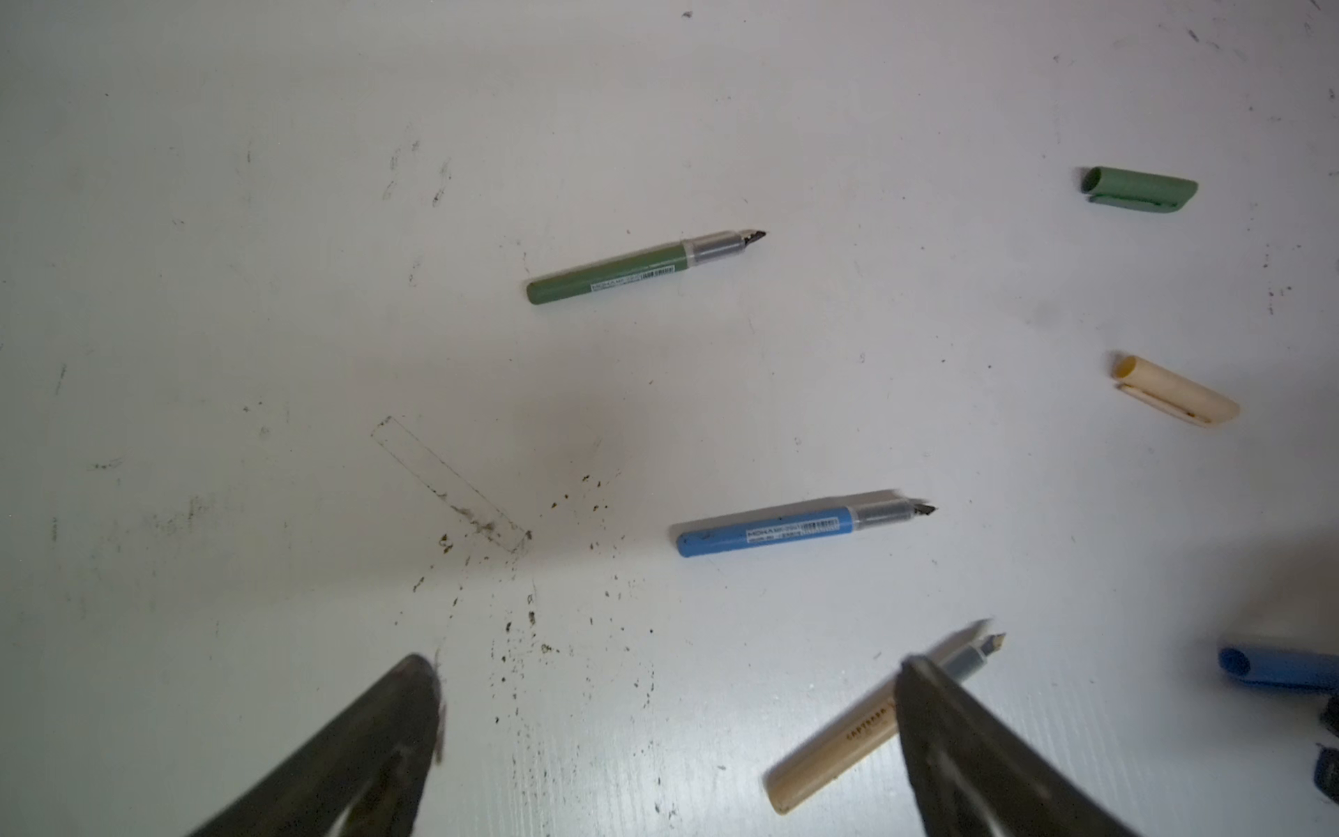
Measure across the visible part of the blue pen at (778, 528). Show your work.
True size ≈ 12.2 cm
Opposite edges: (677, 544), (933, 506)
Size in pixels = √((933 - 677)² + (544 - 506)²) = 259 px
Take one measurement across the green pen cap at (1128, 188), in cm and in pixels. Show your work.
True size ≈ 5.6 cm
Opposite edges: (1082, 182), (1189, 198)
Size in pixels = √((1189 - 1082)² + (198 - 182)²) = 108 px
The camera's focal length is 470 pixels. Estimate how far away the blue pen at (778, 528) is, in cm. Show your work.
Depth = focal length · true size / size in pixels = 470 · 12.2 / 259 = 22.1 cm
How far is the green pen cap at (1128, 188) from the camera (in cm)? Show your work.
Depth = focal length · true size / size in pixels = 470 · 5.6 / 108 = 24.4 cm
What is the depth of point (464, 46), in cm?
25.6
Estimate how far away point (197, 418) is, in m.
0.211
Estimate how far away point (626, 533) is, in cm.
21.4
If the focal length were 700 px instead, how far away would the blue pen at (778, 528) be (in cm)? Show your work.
Depth = focal length · true size / size in pixels = 700 · 12.2 / 259 = 33.0 cm
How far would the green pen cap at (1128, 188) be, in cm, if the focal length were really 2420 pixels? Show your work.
Depth = focal length · true size / size in pixels = 2420 · 5.6 / 108 = 125.5 cm
